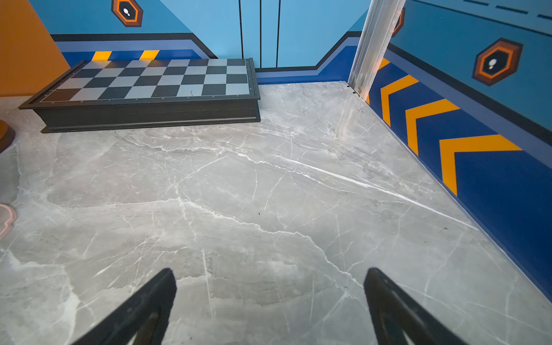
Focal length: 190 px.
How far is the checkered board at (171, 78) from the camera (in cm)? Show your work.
Actual size ≈ 30.0 cm
Edges: (57, 83), (251, 75)
Apparent size = √((251 − 57)² + (83 − 75)²) = 194 px
Distance from the camera = focal length × actual size ÷ apparent size = 190 × 30.0 ÷ 194 = 29.4 cm
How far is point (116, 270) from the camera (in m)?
0.165
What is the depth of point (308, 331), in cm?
14.3
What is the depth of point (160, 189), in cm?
22.1
